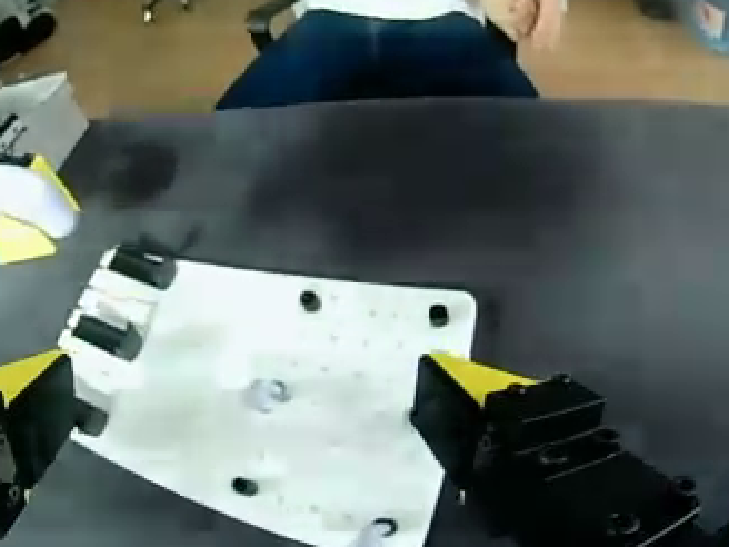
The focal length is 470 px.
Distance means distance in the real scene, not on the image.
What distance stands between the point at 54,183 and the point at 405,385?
224mm

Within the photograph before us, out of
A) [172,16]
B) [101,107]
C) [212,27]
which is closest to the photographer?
[101,107]

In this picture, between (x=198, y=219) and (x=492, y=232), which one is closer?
(x=492, y=232)

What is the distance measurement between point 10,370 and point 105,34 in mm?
3260

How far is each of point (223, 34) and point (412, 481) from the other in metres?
2.29

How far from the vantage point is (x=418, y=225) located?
1.046 ft

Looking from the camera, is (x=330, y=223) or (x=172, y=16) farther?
(x=172, y=16)

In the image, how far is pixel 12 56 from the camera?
9.016 ft

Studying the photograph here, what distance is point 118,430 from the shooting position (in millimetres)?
274

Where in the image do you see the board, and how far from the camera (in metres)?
(343, 332), 0.284 metres

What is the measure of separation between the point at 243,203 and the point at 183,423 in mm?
182

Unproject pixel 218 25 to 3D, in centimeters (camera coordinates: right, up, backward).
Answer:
(-70.9, 126.1, -207.6)

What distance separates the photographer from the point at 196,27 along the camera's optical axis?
2.12m

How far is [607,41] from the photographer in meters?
1.41

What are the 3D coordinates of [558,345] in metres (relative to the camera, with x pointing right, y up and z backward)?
(0.114, -0.044, -0.255)

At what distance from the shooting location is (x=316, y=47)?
2.781 ft

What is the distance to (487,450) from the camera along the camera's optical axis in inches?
3.20

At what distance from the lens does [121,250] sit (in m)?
0.32
